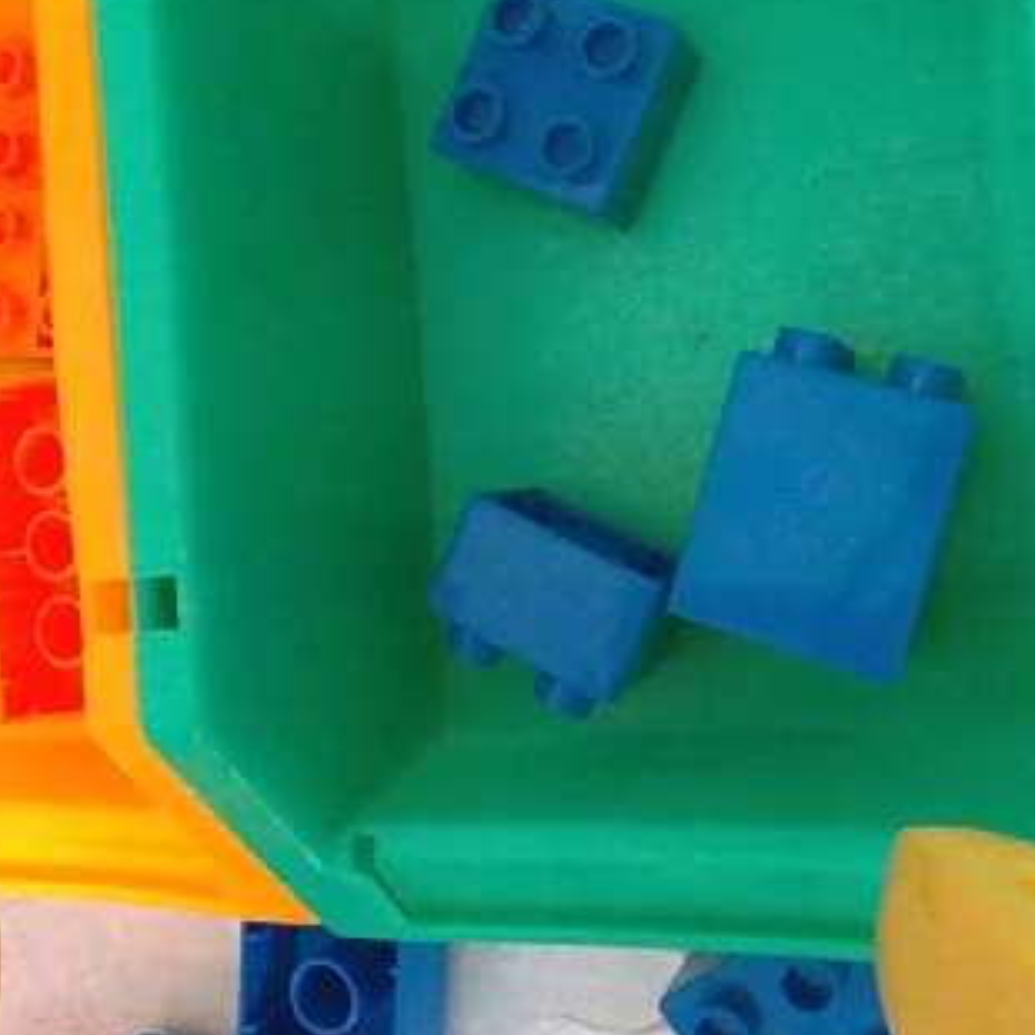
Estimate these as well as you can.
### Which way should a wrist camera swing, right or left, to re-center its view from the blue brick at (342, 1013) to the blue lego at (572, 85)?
Right.

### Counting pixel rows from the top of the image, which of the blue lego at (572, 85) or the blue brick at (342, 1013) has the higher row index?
The blue brick.

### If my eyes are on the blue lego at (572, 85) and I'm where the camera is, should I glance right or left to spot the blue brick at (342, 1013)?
Left.

